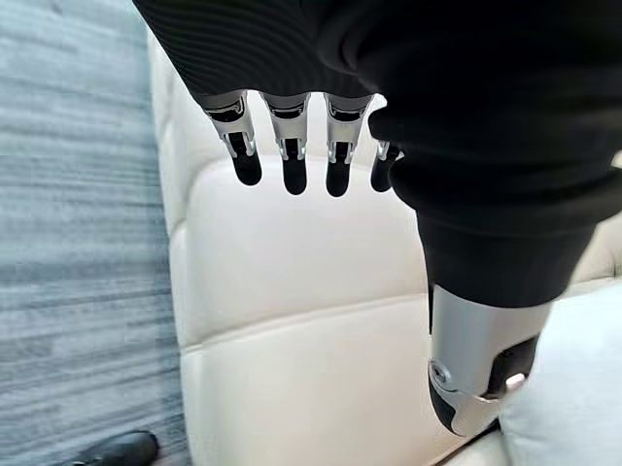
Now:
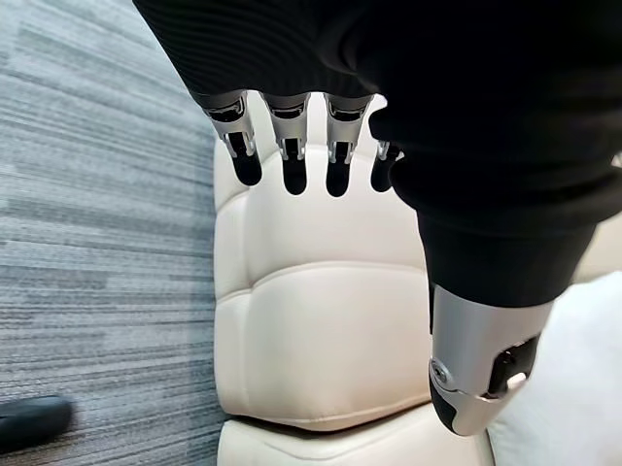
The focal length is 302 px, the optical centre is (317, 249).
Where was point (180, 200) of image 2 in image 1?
[131, 230]
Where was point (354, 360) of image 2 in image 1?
[329, 450]
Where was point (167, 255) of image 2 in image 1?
[123, 300]
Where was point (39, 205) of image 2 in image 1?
out of view
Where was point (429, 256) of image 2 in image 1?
on the gripper
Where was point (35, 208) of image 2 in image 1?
out of view
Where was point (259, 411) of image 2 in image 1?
out of view
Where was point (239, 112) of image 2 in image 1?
on the gripper
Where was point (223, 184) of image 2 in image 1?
[170, 210]
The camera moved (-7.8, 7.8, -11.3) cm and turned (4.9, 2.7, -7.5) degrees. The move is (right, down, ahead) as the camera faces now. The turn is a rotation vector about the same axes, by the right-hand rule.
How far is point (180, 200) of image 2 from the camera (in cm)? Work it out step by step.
In image 1: (131, 230)
Lens distortion: small
Corrected for the turn = (131, 230) rotated by (-4.9, -2.7, 7.5) degrees = (114, 230)
Parallax in x = 114 - 180 = -66 px
Pixels from centre = 114 - 317 = -203 px
Depth = (focal length · move right - pixels from centre · move ahead) / parallax = (302 · (-7.8) - (-203) · (-11.3)) / (-66) = (-2355.6 - 2293.9) / (-66) = -4649.5 / (-66) = 70.4 cm
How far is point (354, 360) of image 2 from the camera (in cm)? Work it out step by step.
In image 1: (329, 450)
Lens distortion: small
Corrected for the turn = (329, 450) rotated by (-4.9, -2.7, 7.5) degrees = (285, 489)
Parallax in y = 489 - 360 = 129 px
Pixels from centre = 489 - 249 = 240 px
Depth = (focal length · move down - pixels from centre · move ahead) / parallax = (302 · 7.8 - 240 · (-11.3)) / 129 = (2355.6 - (-2712)) / 129 = 5067.6 / 129 = 39.3 cm
